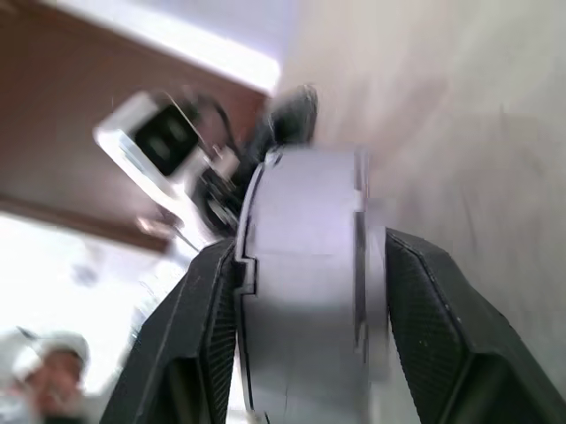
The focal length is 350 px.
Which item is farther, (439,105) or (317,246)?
(439,105)

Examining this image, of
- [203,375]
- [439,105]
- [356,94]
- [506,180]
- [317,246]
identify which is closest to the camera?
[203,375]

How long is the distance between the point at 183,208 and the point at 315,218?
14.6cm

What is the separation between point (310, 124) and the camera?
0.159 metres

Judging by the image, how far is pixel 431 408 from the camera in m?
0.065

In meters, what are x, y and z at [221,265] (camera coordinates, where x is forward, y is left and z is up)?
(0.077, 0.013, -0.012)

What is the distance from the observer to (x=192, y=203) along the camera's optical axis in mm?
211

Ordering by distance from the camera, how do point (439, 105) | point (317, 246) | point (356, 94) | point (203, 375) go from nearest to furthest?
point (203, 375), point (317, 246), point (439, 105), point (356, 94)

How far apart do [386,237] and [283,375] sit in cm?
4.2

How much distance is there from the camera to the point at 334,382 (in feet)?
0.265

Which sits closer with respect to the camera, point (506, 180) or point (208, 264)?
point (208, 264)

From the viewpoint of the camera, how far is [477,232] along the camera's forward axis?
0.119 metres

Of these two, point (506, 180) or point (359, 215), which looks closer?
point (359, 215)

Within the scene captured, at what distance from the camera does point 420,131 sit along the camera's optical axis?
0.173 meters

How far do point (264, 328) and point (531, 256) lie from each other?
3.06 inches

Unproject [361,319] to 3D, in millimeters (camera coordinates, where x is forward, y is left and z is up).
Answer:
(78, -18, -24)

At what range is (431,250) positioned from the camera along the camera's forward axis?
7.6 centimetres

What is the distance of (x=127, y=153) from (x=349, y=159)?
14.8 centimetres

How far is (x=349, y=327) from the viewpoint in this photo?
7.8 centimetres

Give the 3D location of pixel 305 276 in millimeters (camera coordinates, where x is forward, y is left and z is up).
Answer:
(80, -6, -14)

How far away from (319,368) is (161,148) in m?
0.173

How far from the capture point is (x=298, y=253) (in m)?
0.082
